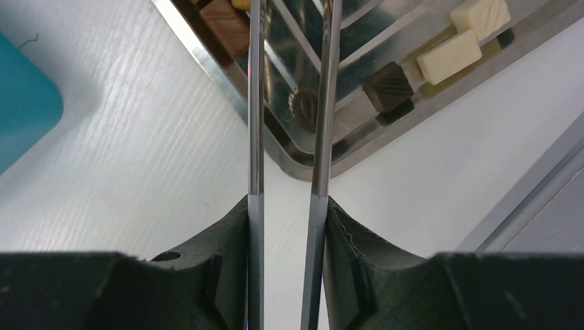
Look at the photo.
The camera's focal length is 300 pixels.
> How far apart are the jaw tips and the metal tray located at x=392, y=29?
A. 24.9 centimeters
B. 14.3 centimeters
B
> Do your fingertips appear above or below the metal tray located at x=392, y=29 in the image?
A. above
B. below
B
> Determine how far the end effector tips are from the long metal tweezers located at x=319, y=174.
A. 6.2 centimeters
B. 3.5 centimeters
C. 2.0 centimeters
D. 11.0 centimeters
B
